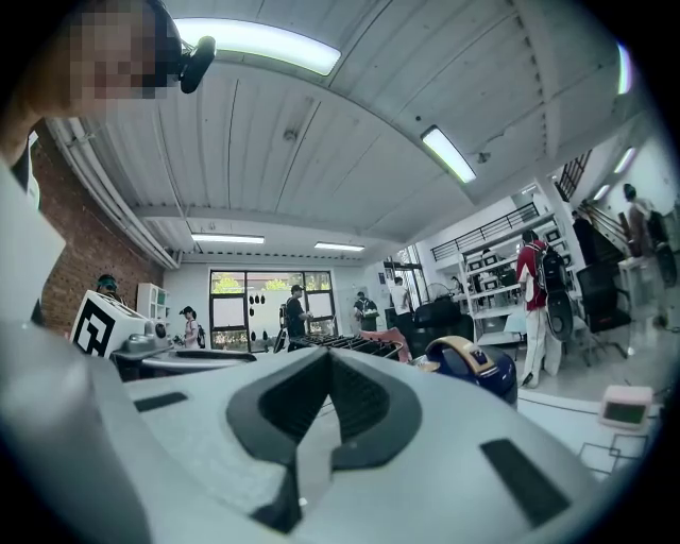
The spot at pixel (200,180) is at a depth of 5.0 ft.
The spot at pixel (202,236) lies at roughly 6.8 ft from the camera.
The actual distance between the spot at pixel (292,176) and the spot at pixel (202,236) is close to 5.5 ft.
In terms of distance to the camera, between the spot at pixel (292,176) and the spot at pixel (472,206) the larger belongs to the spot at pixel (472,206).
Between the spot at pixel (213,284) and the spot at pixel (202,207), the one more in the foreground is the spot at pixel (202,207).
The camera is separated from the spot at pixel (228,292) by 12.0 ft.
